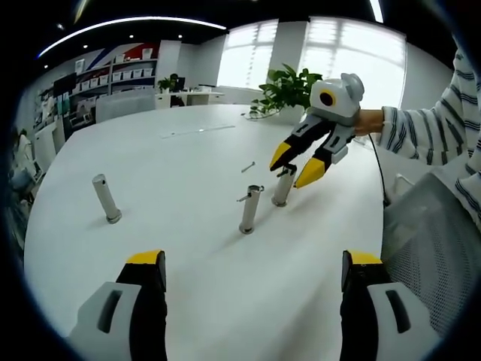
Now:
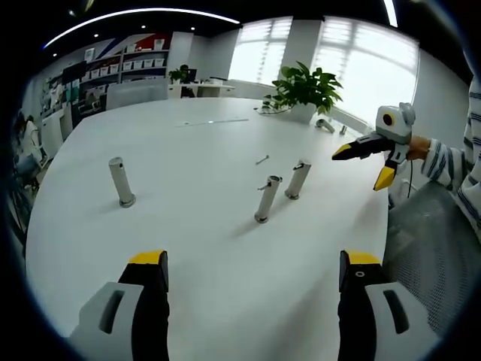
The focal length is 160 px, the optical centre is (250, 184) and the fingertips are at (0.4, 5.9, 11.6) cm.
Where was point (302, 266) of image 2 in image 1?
[291, 276]
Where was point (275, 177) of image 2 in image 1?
[255, 186]
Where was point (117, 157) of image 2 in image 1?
[100, 174]
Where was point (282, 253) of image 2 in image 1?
[269, 264]
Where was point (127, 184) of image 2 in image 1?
[112, 200]
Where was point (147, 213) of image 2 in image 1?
[133, 227]
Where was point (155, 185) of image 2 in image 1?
[140, 199]
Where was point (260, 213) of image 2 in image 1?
[244, 224]
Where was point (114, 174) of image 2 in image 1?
[98, 191]
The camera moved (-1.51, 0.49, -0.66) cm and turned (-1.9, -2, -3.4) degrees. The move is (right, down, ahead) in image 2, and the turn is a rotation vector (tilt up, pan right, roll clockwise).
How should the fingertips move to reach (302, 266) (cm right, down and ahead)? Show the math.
In image 1: (291, 276)
Lens distortion: too large to triangulate
Depth ≈ 15.6 cm
Right of the camera ≈ 5.9 cm
Down from the camera ≈ 9.3 cm
From the fingertips = (right, down, depth) - fingertips = (5.9, 9.3, 15.6) - (0.4, 5.9, 11.6) = (5.5, 3.4, 4.0) cm
If I closed now, would that point be between the fingertips? no
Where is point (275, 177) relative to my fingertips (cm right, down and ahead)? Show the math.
In image 1: (255, 186)
Lens distortion: small
With the camera's turn undone = (255, 186) rotated by (1.9, 2, 3.4) degrees = (261, 181)
Disparity in x = 261 - 275 = -14 px
Pixels from centre = 261 - 250 = 11 px
Depth = (focal length * move right - pixels from centre * move ahead) / disparity = (160 * (-1.51) - 11 * (-0.66)) / (-14) = (-241.6 - (-7.26)) / (-14) = -234.34 / (-14) = 16.7 cm
Right of the camera = (x - centre x) * depth / focal length = (275 - 250) * 16.7 / 160 = 2.6 cm
Down from the camera = (y - centre y) * depth / focal length = (177 - 184) * 16.7 / 160 = -0.7 cm
From the fingertips = (right, down, depth) - fingertips = (2.6, -0.7, 16.7) - (0.4, 5.9, 11.6) = (2.2, -6.6, 5.1) cm
If I closed now, would that point be between the fingertips? no
